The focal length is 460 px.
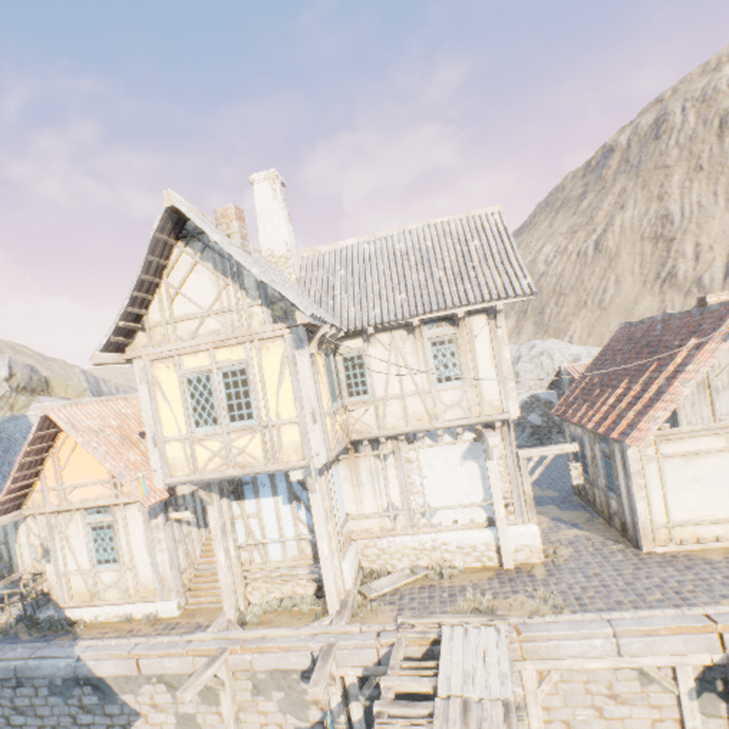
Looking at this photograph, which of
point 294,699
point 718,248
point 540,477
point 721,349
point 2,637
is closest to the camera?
point 294,699

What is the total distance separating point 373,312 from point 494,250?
3.78 metres

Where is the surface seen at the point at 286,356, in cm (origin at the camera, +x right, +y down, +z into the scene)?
(-172, -16, 984)

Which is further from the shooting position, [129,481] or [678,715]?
[129,481]

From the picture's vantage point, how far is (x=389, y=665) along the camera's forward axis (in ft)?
28.3

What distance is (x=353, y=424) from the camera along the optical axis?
12756 mm

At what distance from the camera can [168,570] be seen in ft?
40.3

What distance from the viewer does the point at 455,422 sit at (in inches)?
487

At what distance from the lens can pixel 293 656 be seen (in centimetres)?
968

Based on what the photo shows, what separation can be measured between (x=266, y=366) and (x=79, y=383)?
41419mm

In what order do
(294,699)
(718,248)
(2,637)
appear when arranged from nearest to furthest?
(294,699) → (2,637) → (718,248)

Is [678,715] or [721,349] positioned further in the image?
[721,349]

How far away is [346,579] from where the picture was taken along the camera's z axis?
11767 mm

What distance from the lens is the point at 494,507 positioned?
12385mm

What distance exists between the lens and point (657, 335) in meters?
14.8

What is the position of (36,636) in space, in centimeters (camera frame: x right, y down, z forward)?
(-924, 766, 1199)

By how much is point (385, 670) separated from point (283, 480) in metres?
4.99

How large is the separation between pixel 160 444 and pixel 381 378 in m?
5.89

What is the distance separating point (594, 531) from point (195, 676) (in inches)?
455

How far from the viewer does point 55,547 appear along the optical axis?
1271cm

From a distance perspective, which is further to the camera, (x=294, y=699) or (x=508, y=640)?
(x=294, y=699)

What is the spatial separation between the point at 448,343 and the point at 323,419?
14.2 feet

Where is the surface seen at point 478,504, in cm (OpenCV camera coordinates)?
(314, 392, 1288)
